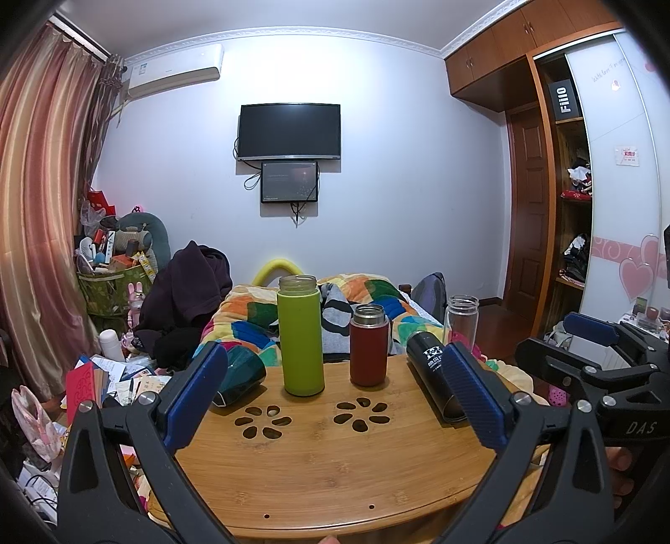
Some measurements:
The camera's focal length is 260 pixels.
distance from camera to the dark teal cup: 34 cm
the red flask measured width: 6 cm
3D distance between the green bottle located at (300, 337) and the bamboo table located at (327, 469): 18 cm
